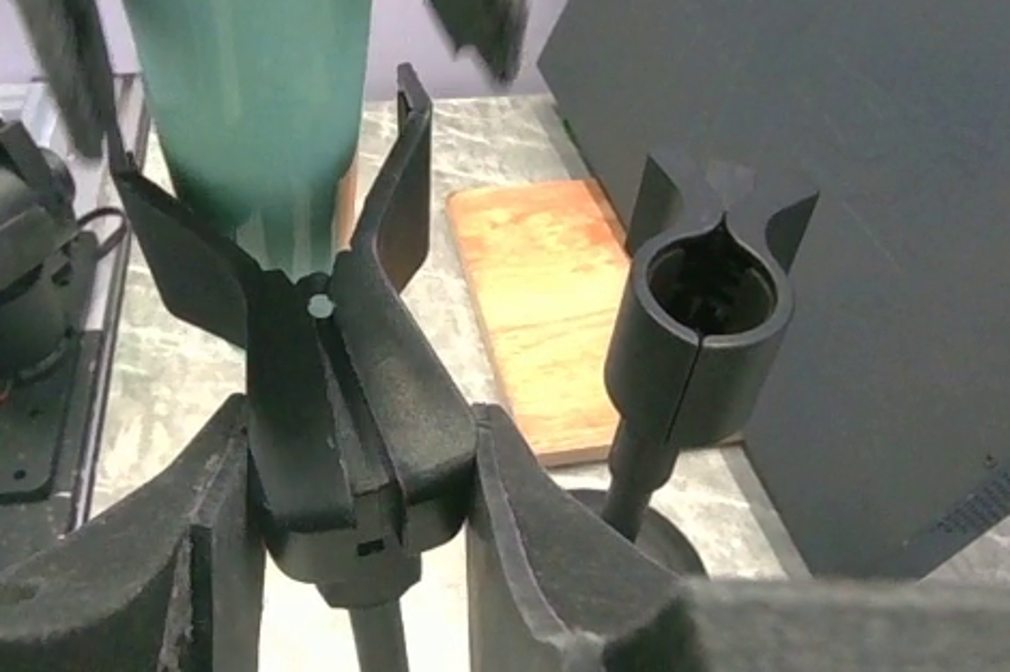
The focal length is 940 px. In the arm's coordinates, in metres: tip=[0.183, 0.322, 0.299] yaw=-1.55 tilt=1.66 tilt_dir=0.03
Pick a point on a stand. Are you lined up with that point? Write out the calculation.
Stand: pixel (329, 376)
Spot straight below the gripper: (374, 423)
Offset right in the image ≈ -0.006 m
Offset up in the image ≈ -0.005 m, after correcting for the viewing angle (in raw pixels, the point is above the landing spot)
Image right, in the arm's axes = (cos(yaw), sin(yaw)) = (cos(-1.55), sin(-1.55)) = (0.021, -1.000)
Image up, in the arm's axes = (-sin(yaw), cos(yaw)) = (1.000, 0.021)
Move = offset right × image right + offset up × image up = -0.006 × (0.021, -1.000) + (-0.005) × (1.000, 0.021) = (-0.005, 0.006) m
New position = tip + move = (0.183, 0.322) + (-0.005, 0.006) = (0.178, 0.328) m
Distance to move = √((-0.005)² + 0.006²) = 0.008 m
Lined up (within 0.02 m)? 0.008 < 0.02, so yes
